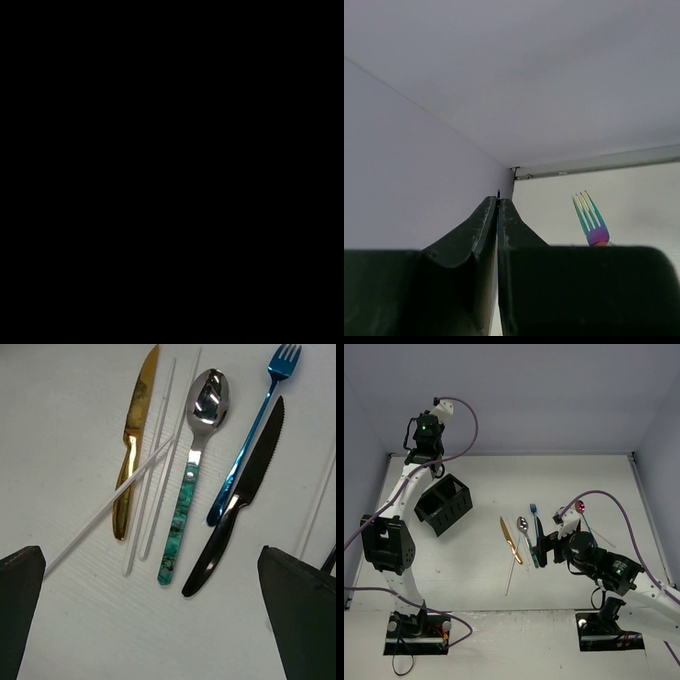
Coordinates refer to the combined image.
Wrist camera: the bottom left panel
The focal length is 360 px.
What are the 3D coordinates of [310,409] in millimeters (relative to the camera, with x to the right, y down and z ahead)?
(139, -100, 356)

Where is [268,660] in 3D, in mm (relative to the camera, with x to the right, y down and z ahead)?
(83, 123, 305)

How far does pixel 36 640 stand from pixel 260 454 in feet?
0.882

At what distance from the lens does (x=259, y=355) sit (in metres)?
0.375

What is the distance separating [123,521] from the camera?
0.340 m

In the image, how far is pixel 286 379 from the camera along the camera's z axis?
0.366 metres

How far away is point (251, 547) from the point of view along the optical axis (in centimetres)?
32.9

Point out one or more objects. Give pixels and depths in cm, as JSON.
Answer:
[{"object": "green handle", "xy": [190, 469], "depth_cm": 34.1}, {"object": "black knife", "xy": [239, 505], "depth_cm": 33.5}, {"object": "blue fork", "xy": [252, 432], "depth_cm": 34.8}, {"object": "gold knife", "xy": [133, 441], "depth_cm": 36.0}]

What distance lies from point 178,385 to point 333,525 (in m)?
0.203

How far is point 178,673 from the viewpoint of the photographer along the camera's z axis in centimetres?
30.8

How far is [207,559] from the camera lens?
32.4 cm

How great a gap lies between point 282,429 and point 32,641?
0.307m

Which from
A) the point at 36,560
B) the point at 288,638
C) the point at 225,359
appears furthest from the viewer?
the point at 225,359

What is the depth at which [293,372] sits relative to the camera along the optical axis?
1.204 feet

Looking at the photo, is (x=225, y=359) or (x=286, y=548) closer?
(x=286, y=548)

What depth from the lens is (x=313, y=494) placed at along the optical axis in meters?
0.336

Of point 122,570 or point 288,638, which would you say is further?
point 122,570

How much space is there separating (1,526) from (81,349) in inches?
8.40
